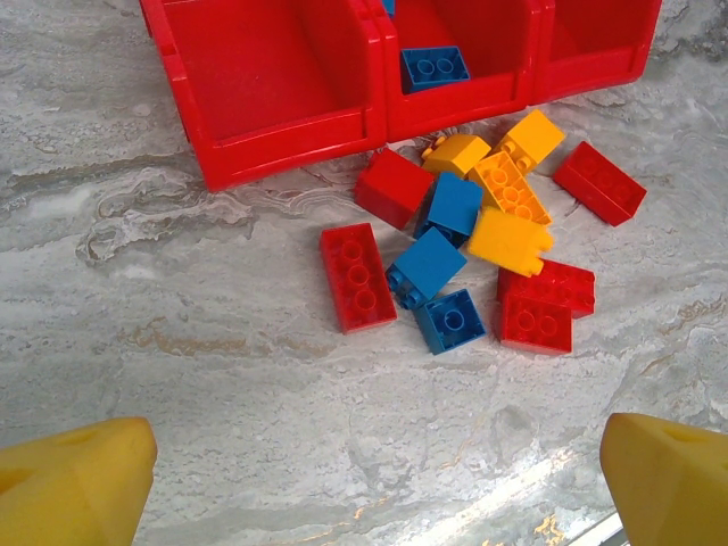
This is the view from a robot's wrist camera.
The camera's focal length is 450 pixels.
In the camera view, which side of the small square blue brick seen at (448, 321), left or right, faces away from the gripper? right
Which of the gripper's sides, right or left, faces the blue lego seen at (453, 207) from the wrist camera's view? right
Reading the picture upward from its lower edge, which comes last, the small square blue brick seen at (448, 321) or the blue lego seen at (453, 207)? the blue lego
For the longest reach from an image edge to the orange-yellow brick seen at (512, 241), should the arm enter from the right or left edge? left
